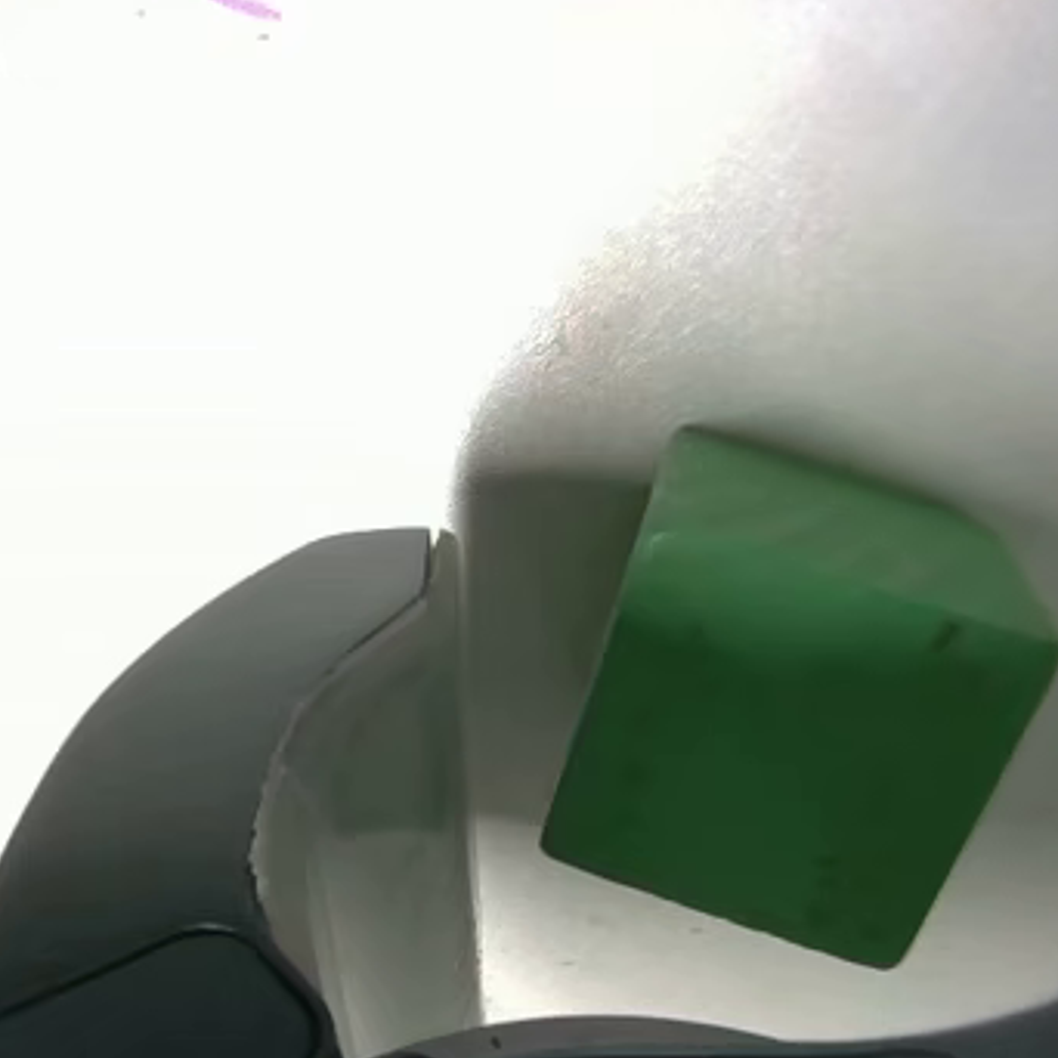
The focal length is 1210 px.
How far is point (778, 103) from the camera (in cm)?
13.2
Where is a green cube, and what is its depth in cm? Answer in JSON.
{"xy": [830, 660], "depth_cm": 11.3}
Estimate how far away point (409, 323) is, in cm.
15.1
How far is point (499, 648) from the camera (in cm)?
16.5
